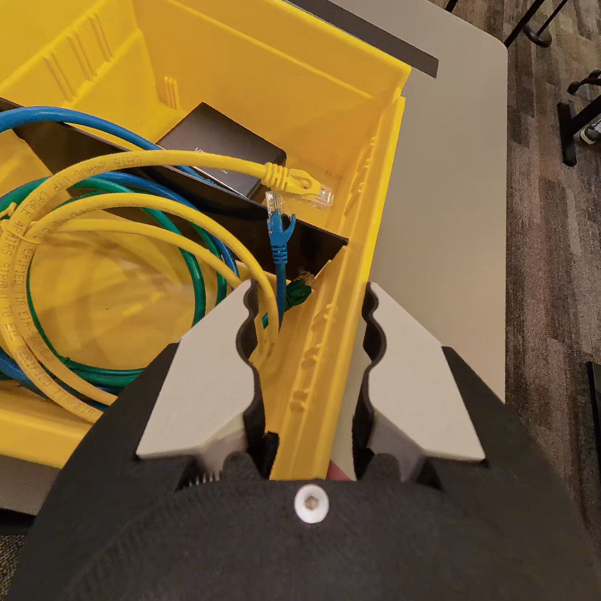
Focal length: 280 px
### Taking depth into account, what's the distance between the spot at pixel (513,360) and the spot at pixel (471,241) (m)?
1.076 m.

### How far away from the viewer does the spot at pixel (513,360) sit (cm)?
108.4 cm.

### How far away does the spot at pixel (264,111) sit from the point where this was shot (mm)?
245 mm.

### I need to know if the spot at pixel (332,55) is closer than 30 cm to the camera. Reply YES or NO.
YES.

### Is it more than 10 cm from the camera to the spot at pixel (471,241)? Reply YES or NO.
YES.

